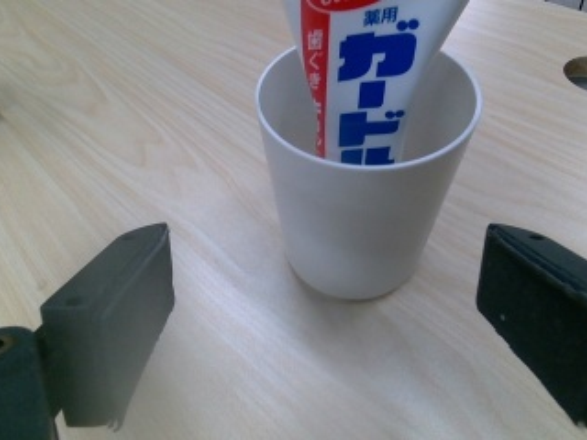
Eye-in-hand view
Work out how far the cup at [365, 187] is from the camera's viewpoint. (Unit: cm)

12.0 cm

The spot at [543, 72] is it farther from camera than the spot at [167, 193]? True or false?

true

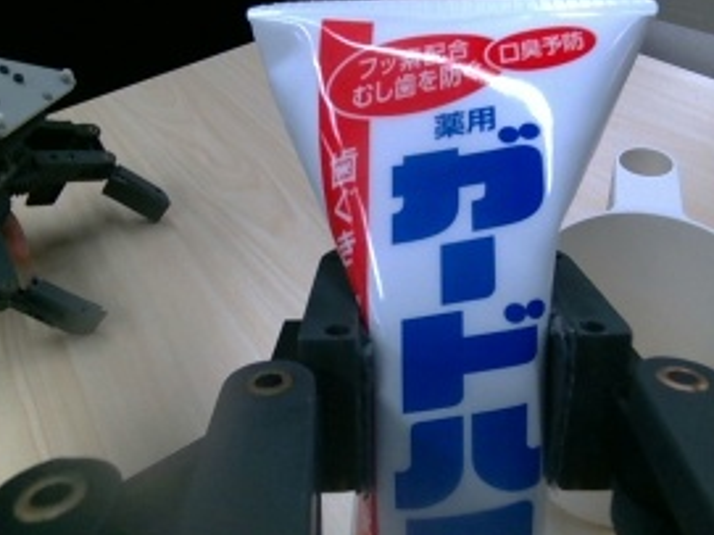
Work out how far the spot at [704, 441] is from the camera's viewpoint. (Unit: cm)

5.7 cm

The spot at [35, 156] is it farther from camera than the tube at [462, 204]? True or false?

true

